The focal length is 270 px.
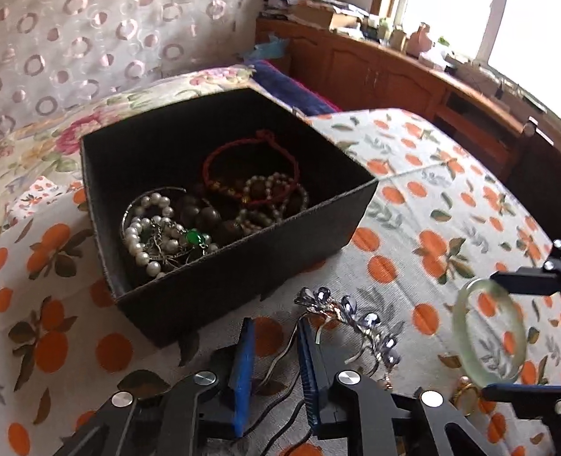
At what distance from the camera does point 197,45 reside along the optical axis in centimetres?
156.2

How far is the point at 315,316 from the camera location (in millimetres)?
137

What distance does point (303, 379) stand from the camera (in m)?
0.082

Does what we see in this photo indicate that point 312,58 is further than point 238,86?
Yes

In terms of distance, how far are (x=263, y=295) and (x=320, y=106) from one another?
961 millimetres

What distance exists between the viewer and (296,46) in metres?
1.539

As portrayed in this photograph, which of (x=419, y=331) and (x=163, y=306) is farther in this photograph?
(x=419, y=331)

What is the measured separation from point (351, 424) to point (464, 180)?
301 millimetres

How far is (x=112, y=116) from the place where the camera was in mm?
799

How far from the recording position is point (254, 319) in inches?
5.24

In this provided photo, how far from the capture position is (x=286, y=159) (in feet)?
0.594

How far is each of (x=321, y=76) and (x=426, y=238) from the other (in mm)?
1638

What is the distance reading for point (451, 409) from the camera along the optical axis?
2.12 inches

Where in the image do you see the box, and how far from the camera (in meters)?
[258, 262], 0.111 meters

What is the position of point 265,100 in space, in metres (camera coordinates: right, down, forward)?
(-0.010, -0.090, 0.176)

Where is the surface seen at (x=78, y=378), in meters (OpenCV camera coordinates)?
(-0.105, 0.074, 0.095)

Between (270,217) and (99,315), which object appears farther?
(270,217)

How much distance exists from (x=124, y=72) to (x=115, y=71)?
6.6 centimetres
